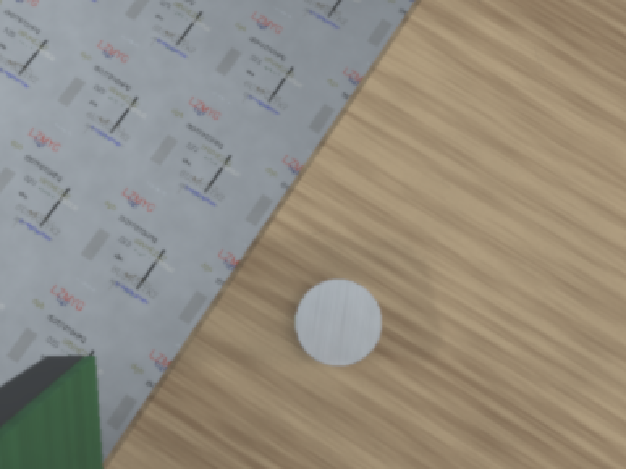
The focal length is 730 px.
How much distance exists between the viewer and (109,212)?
1107mm

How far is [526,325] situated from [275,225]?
0.245ft

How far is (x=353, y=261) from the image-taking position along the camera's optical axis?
7.96 inches

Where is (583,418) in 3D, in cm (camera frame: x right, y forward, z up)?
(7.3, 19.4, -4.9)

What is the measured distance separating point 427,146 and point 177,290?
2.993 feet

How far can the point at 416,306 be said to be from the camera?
0.200 m

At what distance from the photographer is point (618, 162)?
0.208 meters

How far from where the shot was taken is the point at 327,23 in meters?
1.167

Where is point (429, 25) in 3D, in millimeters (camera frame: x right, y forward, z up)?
(35, 216, 63)

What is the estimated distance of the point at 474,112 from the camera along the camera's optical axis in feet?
0.691

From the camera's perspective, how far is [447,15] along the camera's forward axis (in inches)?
8.53

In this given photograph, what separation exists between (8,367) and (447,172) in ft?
3.277

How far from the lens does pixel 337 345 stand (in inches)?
7.70
